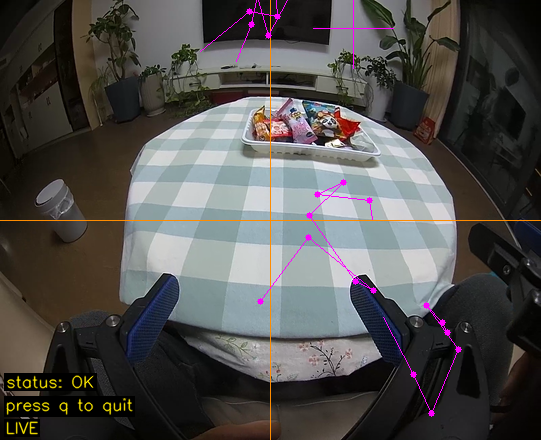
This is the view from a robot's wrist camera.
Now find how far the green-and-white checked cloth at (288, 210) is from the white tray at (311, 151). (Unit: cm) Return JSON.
{"result_cm": 15.8}
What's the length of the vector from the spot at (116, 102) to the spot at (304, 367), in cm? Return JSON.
{"result_cm": 278.5}
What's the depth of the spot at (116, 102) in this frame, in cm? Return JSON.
{"result_cm": 170.7}
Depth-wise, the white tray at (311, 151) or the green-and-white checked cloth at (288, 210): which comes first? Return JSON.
{"result": "green-and-white checked cloth"}
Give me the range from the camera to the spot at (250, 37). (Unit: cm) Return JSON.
{"result_cm": 163.4}
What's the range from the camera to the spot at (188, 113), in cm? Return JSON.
{"result_cm": 184.9}
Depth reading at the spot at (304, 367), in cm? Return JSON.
{"result_cm": 16.2}
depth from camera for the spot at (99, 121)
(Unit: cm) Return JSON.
{"result_cm": 199.6}
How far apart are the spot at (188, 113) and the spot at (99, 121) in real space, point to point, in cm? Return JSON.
{"result_cm": 153.9}
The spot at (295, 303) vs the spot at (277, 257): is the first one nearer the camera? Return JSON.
{"result": true}
